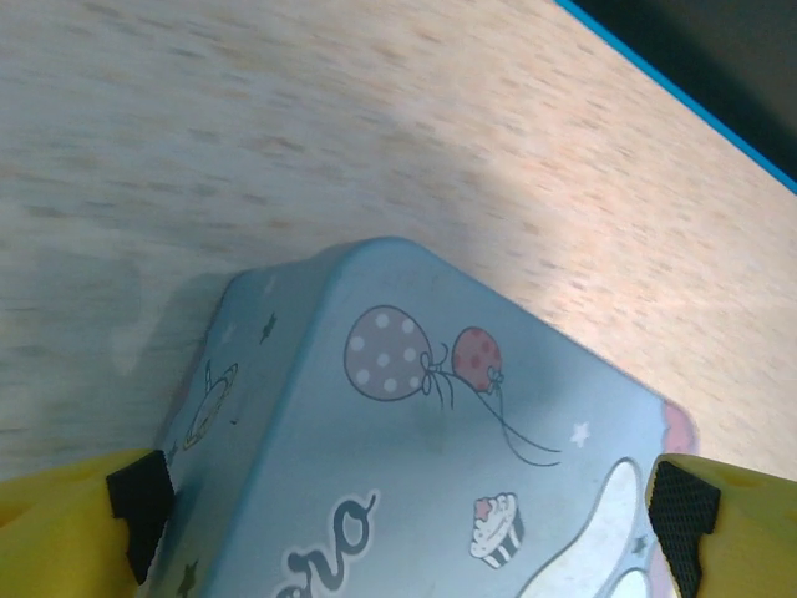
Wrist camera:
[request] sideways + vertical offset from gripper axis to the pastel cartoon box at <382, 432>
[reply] Just 0.1 inches left and 0.6 inches up.
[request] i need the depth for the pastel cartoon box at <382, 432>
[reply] Close to 3.2 inches.
